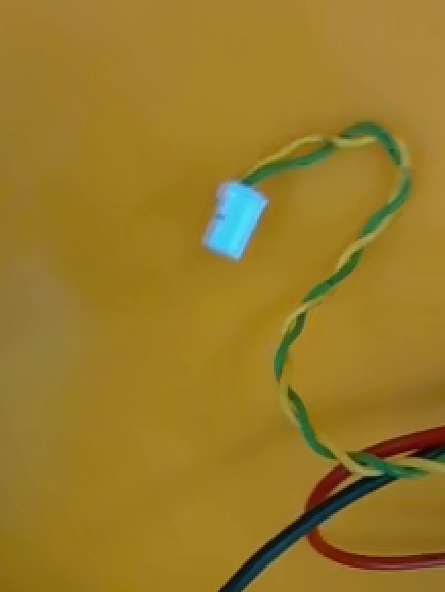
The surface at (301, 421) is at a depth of 12.2cm.
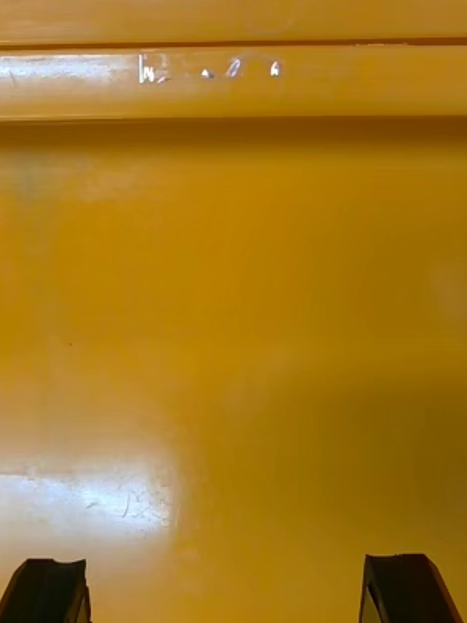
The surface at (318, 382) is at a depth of 23.4cm.
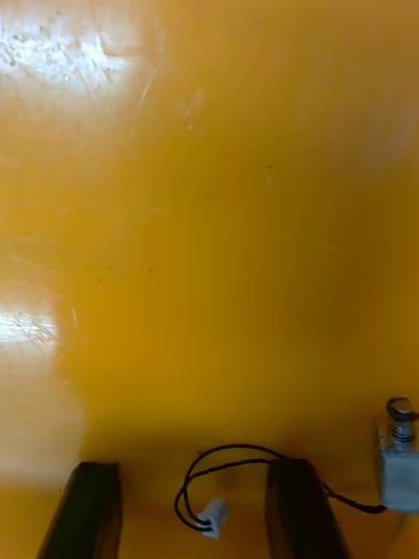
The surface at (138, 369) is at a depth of 8.7cm.
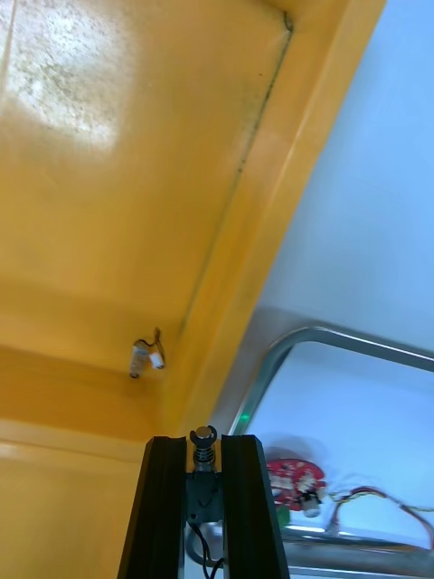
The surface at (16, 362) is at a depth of 25.0cm.
